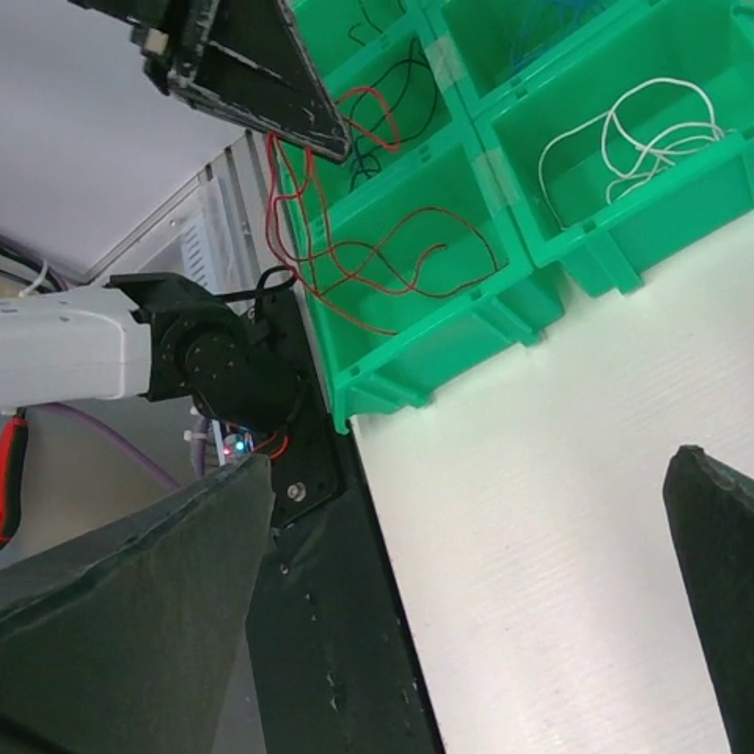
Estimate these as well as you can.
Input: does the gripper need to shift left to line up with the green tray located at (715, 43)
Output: no
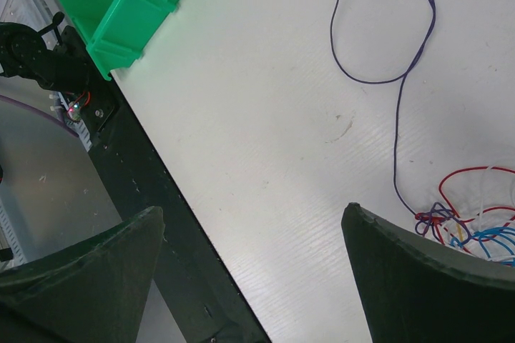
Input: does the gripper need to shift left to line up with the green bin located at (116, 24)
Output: yes
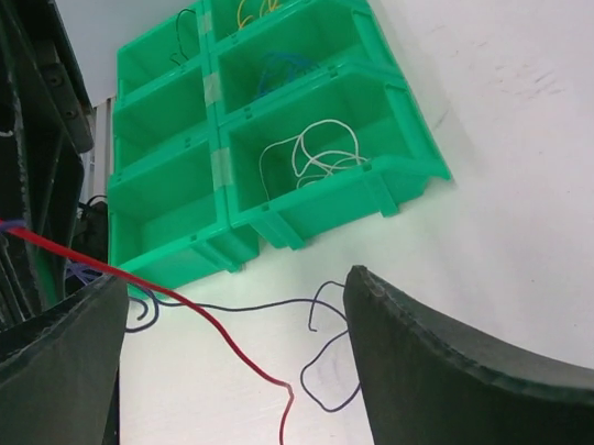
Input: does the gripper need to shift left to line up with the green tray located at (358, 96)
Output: no
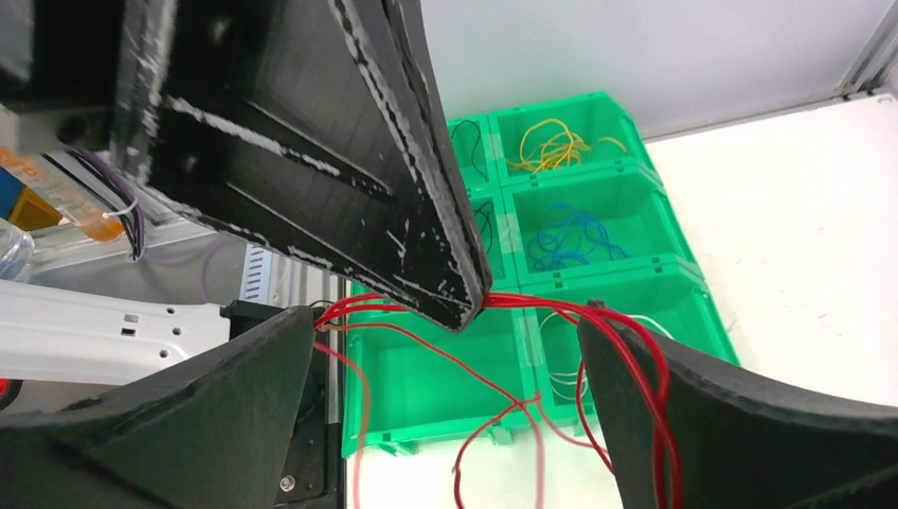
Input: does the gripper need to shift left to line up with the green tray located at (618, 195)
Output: no
